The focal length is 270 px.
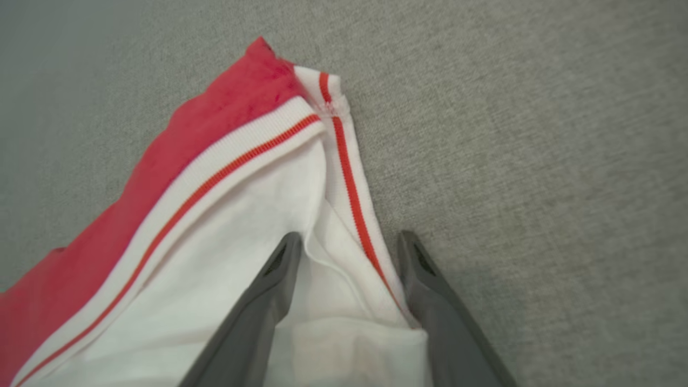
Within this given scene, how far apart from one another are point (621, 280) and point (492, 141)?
5.0 cm

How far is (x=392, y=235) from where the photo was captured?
0.090 metres

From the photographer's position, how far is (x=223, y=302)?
0.103m

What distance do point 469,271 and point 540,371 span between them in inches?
1.20

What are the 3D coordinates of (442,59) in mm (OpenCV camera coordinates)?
(35, -48, 98)

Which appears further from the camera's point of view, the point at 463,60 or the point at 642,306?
the point at 463,60

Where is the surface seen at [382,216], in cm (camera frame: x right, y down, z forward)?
(1.3, 0.8, 9.2)

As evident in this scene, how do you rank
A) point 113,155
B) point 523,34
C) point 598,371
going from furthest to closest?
point 113,155 > point 523,34 > point 598,371

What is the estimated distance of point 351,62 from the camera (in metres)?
0.111

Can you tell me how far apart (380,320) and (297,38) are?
0.123 m

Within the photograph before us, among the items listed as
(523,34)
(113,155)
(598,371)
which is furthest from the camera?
(113,155)

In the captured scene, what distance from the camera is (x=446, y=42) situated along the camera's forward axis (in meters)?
0.099

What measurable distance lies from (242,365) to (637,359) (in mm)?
96

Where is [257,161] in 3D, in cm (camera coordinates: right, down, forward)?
(-3.0, -1.1, 9.5)

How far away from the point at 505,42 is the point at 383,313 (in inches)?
3.90

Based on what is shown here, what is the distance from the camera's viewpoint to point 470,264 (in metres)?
0.077

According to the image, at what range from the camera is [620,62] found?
78 millimetres

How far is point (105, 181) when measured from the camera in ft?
0.484

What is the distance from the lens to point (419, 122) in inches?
3.75

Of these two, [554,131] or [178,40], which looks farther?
[178,40]

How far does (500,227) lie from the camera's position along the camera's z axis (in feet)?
0.252

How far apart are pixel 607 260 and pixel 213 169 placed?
123mm
